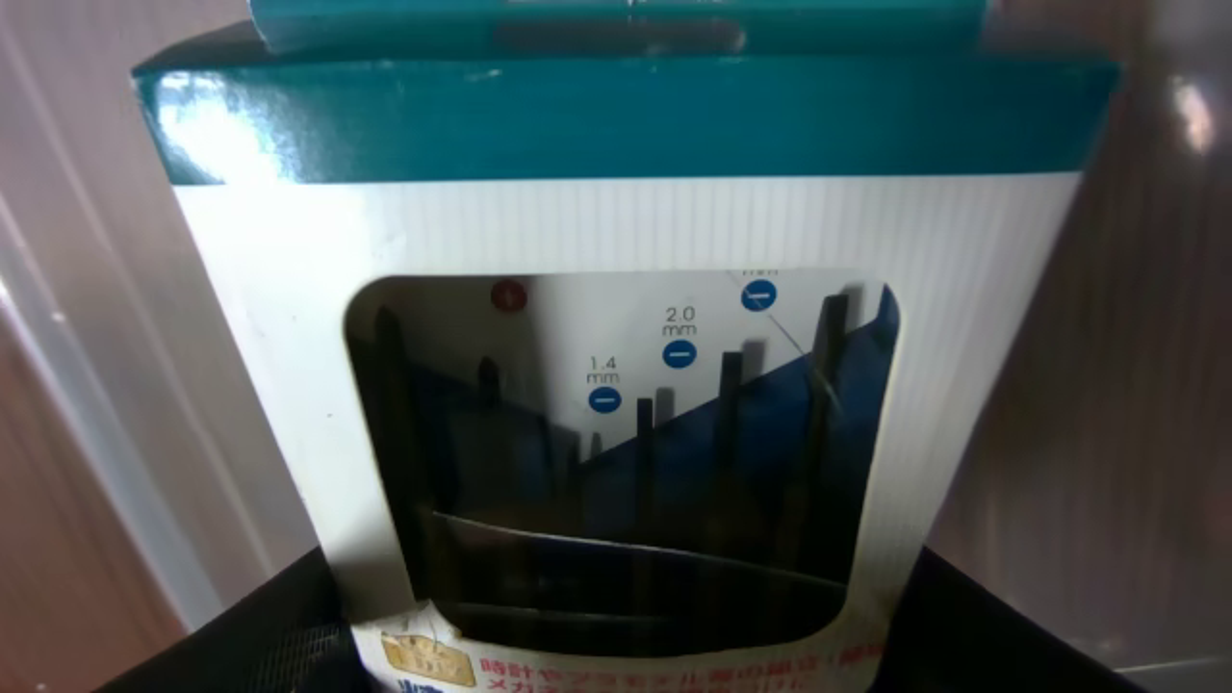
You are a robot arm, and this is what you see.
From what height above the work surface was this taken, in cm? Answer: 17.6 centimeters
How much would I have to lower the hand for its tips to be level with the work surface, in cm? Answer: 10.2 centimeters
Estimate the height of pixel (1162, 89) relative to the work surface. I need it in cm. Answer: 0.0 centimeters
